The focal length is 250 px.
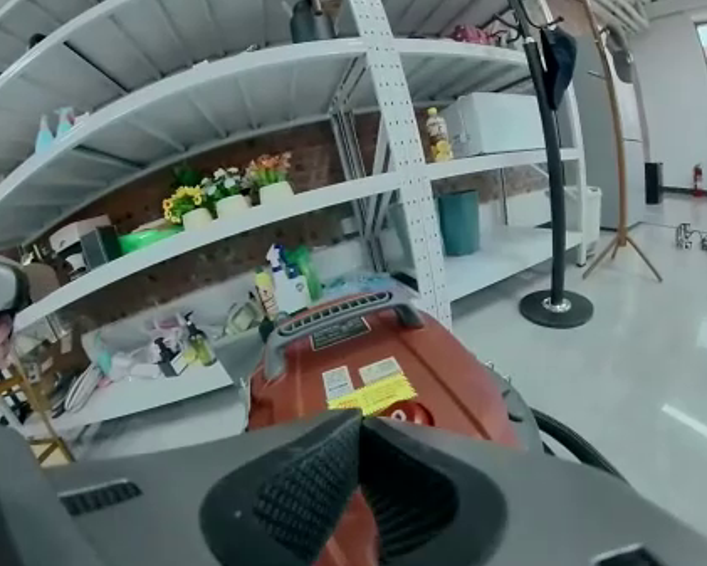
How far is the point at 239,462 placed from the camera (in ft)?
0.19

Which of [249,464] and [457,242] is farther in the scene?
[457,242]

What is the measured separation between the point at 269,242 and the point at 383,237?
2.024 ft

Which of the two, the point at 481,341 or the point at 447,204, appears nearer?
the point at 481,341

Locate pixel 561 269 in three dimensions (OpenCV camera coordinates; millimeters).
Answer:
(772, -56, 774)

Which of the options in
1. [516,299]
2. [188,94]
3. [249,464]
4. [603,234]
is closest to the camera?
[249,464]

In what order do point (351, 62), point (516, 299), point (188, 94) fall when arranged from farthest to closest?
point (516, 299), point (351, 62), point (188, 94)

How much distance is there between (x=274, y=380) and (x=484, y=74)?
1.47 m

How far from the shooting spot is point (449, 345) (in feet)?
0.69

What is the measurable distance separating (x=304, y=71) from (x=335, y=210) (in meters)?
0.74

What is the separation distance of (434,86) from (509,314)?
114.4 cm

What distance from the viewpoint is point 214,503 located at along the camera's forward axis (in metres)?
0.04

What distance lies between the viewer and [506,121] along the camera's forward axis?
0.84 meters

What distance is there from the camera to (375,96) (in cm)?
105.3

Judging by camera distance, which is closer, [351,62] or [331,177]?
[351,62]

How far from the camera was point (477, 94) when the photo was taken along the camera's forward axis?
786mm

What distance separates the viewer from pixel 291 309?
911 mm

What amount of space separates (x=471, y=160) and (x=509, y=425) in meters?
0.87

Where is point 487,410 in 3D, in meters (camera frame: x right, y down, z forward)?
(0.087, 0.083, 0.141)

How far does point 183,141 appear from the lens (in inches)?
37.05

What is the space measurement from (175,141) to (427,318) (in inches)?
48.77

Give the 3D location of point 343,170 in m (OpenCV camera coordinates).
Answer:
(-0.058, -0.608, 1.310)

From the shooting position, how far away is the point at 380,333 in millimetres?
240
